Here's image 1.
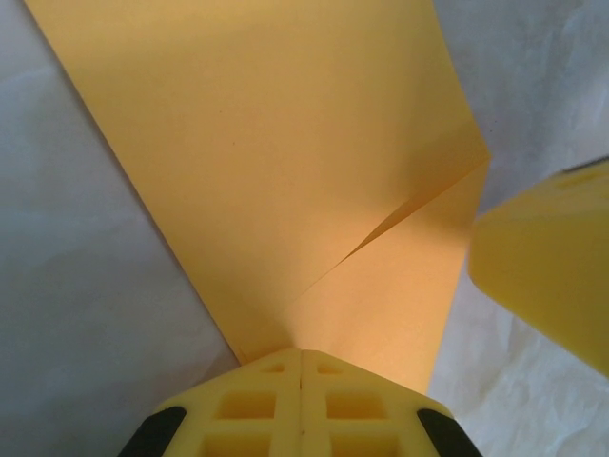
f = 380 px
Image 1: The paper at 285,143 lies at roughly 0.089 meters from the camera.
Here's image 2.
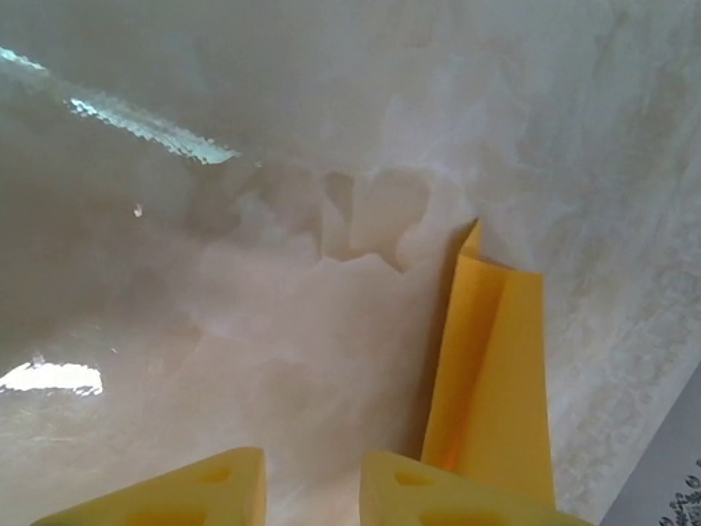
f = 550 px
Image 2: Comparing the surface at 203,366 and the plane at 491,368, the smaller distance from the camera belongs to the surface at 203,366.
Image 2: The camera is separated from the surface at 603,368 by 0.349 meters.
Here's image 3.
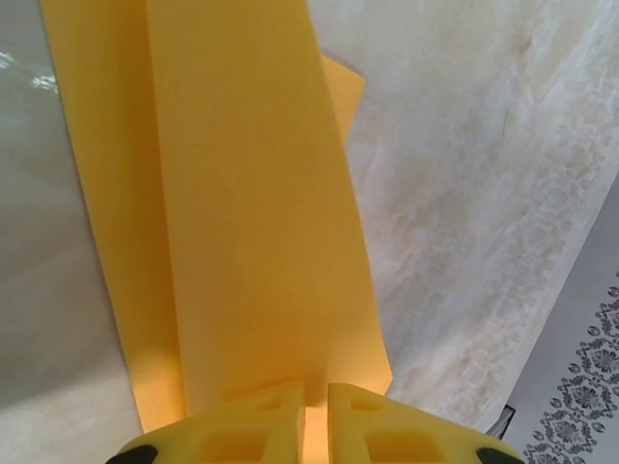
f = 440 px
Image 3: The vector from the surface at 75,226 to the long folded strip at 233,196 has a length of 0.029 meters.
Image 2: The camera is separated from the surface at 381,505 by 0.072 meters.
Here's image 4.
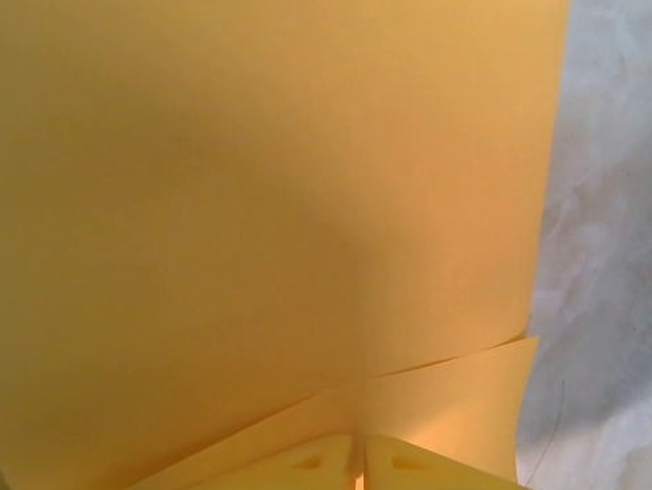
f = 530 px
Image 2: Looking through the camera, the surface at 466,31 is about 0.135 meters away.
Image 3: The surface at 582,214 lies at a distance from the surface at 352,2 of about 0.401 meters.
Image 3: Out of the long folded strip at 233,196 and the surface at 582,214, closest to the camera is the long folded strip at 233,196.
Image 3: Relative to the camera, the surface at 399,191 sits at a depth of 0.151 meters.
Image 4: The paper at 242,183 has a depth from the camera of 0.066 meters.
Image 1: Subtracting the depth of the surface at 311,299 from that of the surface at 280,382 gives -0.024 meters.
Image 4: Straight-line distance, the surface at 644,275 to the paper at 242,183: 0.118 meters.
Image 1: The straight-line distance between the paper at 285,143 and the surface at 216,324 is 0.045 meters.
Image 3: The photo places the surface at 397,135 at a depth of 0.137 meters.
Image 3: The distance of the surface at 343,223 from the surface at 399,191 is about 0.054 meters.
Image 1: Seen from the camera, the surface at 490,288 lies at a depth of 0.082 meters.
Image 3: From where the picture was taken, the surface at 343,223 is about 0.104 meters away.
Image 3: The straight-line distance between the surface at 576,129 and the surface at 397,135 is 0.210 meters.
